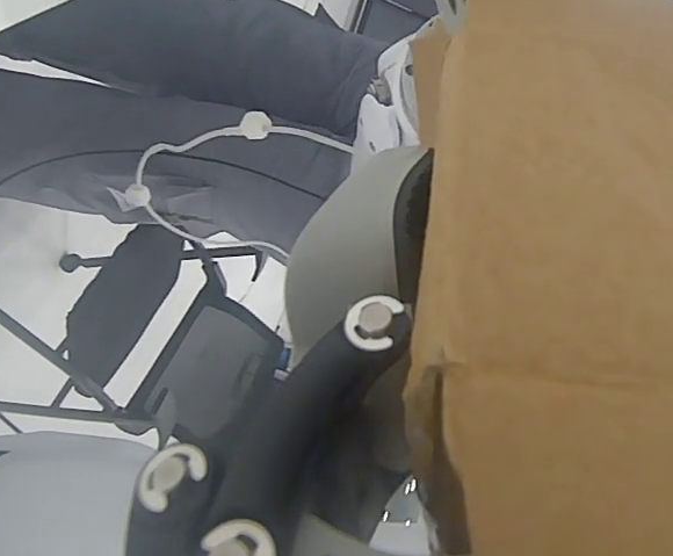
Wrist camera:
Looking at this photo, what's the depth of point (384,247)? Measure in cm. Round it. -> 10 centimeters
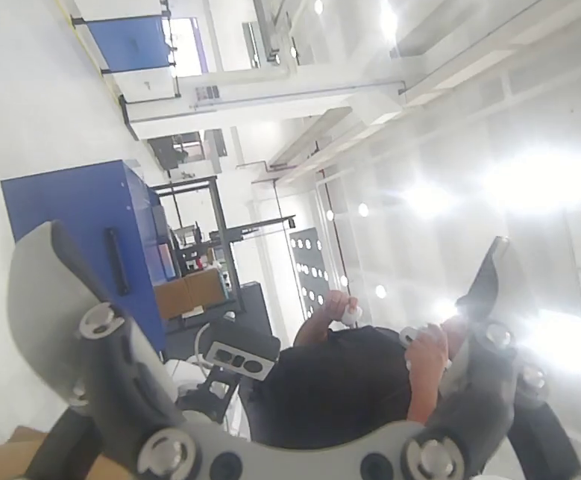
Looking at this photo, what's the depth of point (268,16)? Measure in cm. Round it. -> 602 centimeters
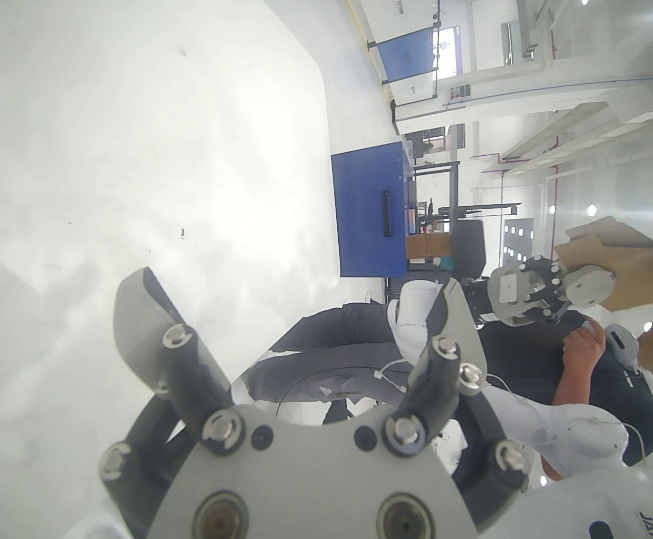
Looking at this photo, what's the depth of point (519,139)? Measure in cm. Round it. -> 565 centimeters
